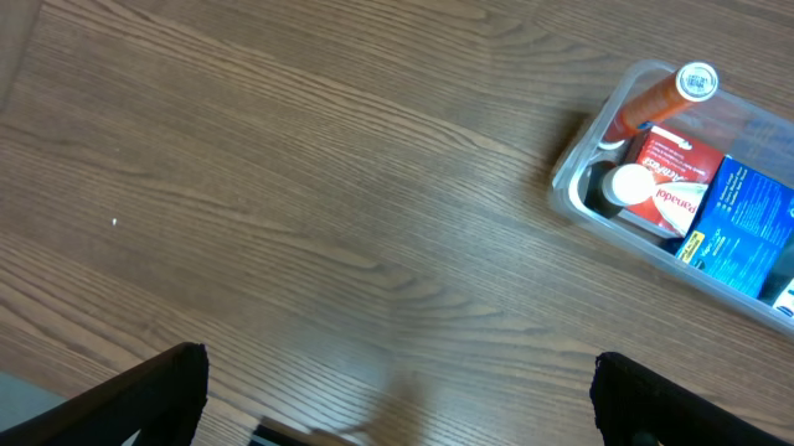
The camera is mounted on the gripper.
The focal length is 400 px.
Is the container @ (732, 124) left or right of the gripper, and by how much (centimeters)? 27.9 cm to the right
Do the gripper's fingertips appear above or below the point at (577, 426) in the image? above
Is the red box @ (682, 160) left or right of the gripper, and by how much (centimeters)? 26.0 cm to the right
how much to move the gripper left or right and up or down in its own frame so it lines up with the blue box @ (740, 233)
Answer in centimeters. 30.6 cm to the right; 9.2 cm down
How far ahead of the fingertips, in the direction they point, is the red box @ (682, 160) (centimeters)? 28.4 cm
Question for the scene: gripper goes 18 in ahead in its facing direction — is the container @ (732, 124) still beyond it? no
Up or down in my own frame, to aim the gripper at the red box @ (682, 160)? down
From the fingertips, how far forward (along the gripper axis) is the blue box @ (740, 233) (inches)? 9.7 in
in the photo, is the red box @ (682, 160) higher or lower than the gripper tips higher
